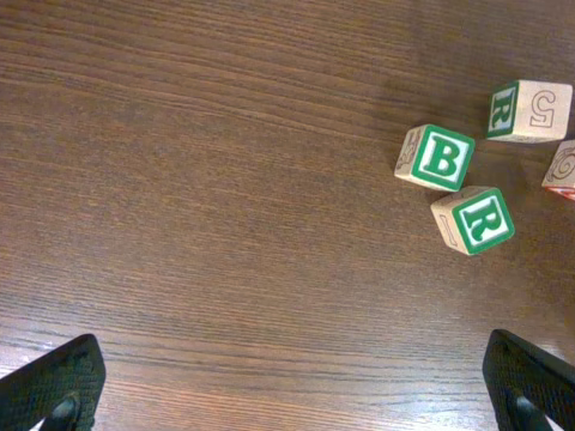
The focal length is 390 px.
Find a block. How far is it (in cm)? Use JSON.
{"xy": [528, 102], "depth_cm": 21.1}
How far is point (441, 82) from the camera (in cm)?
23.9
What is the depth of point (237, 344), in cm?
25.0
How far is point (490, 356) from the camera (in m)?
0.09
